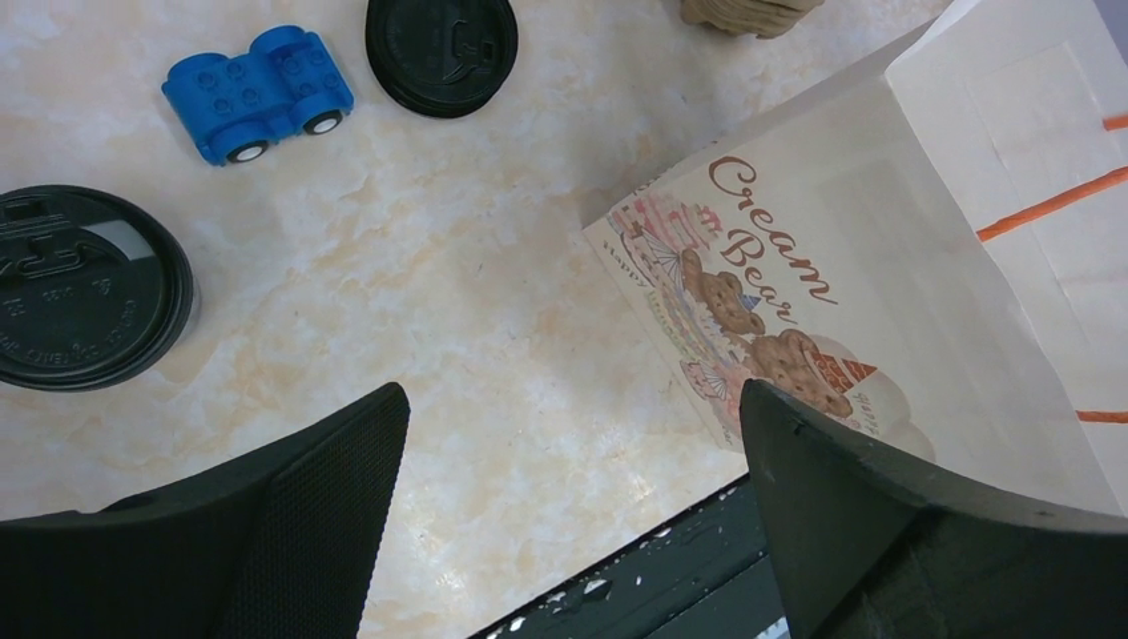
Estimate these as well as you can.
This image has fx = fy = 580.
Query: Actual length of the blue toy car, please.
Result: 9.4 centimeters
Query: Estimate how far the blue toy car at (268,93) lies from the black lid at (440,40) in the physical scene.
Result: 10.9 centimeters
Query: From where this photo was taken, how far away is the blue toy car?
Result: 33.3 centimeters
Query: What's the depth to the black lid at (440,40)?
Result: 36.5 centimeters
